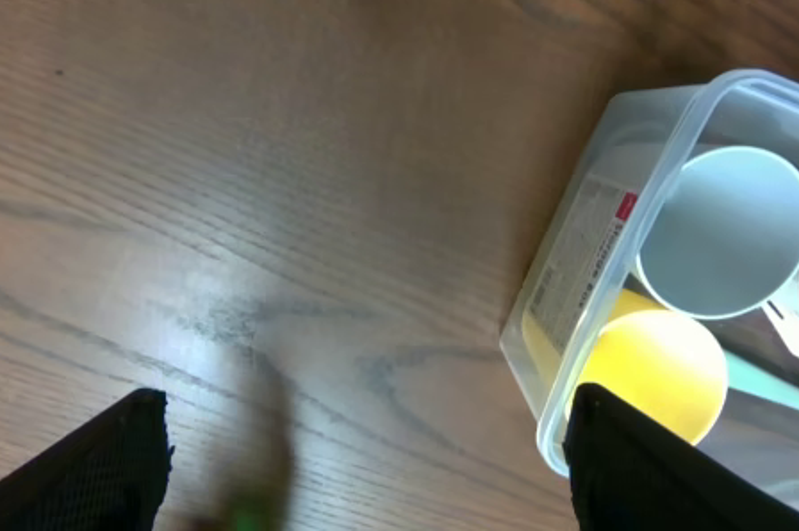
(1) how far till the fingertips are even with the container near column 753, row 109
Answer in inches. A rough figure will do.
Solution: 7
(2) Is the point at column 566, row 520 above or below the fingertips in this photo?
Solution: below
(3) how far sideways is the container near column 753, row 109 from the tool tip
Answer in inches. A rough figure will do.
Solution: 7 right
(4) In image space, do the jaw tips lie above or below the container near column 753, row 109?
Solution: below
